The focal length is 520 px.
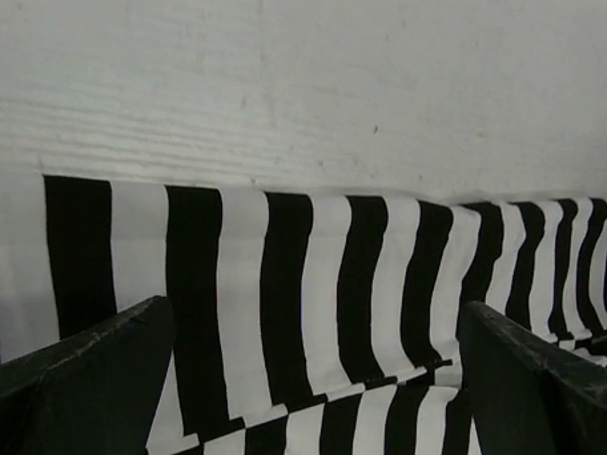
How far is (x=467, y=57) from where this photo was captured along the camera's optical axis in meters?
0.27

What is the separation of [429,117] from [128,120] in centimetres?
14.5

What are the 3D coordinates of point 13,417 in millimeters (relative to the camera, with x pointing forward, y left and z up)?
(79, 43, -29)

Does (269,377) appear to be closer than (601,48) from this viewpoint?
Yes

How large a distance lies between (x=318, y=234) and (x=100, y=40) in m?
0.11

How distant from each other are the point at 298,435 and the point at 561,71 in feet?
0.86

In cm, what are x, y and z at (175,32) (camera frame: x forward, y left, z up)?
(19.6, 4.6, 7.1)

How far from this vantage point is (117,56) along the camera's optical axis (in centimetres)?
18.6

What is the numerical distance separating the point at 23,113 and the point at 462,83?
203mm

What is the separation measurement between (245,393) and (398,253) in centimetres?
9.6

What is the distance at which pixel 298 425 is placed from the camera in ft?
0.76

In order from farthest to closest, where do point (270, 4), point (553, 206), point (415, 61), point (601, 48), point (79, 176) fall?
point (601, 48)
point (553, 206)
point (415, 61)
point (270, 4)
point (79, 176)

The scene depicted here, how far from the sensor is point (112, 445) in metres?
0.11

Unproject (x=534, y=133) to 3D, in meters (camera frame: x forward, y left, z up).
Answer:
(0.305, -0.137, 0.056)

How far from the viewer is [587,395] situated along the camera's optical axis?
0.08m

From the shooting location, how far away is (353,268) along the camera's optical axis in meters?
0.24

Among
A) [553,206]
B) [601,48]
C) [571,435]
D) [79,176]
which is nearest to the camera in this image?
[571,435]

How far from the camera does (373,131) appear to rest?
0.804ft

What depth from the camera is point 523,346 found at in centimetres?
10.2

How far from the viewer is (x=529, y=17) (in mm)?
296

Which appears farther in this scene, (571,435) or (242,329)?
(242,329)

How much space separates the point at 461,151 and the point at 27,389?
0.24 meters

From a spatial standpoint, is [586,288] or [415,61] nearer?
[415,61]
